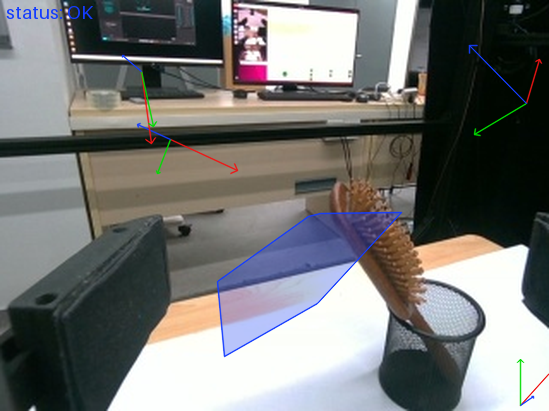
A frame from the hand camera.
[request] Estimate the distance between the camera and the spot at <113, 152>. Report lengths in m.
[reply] 1.33 m
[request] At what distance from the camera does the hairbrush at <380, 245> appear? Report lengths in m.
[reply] 0.29 m
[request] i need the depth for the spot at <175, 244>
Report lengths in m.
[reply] 1.95 m
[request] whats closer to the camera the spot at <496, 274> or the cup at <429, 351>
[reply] The cup at <429, 351>
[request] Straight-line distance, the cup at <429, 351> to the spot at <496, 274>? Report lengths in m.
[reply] 0.33 m
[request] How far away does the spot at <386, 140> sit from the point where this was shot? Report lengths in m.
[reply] 1.74 m
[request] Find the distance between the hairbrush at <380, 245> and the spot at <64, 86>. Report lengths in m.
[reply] 1.24 m
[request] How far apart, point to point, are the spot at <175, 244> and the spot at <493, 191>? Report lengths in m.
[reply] 1.53 m
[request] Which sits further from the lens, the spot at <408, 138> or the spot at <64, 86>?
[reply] The spot at <408, 138>
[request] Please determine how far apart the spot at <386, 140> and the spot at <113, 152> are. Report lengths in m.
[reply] 1.17 m
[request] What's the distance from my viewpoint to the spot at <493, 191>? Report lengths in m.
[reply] 1.53 m
